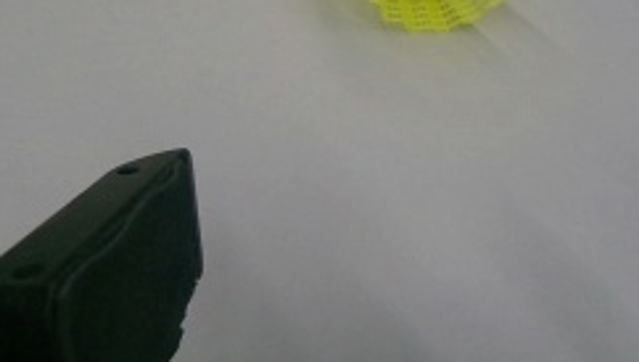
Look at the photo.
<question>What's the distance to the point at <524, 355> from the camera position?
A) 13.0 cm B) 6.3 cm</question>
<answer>A</answer>
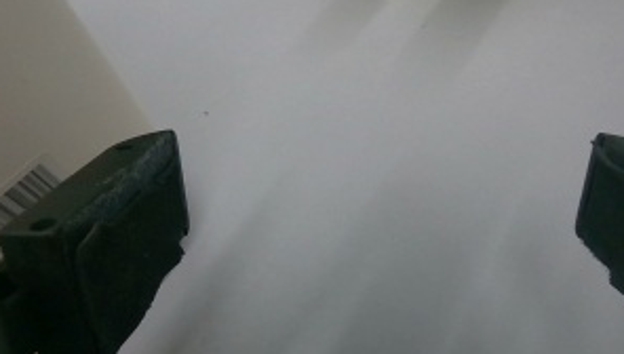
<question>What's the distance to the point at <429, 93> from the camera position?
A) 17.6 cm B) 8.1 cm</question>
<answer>A</answer>
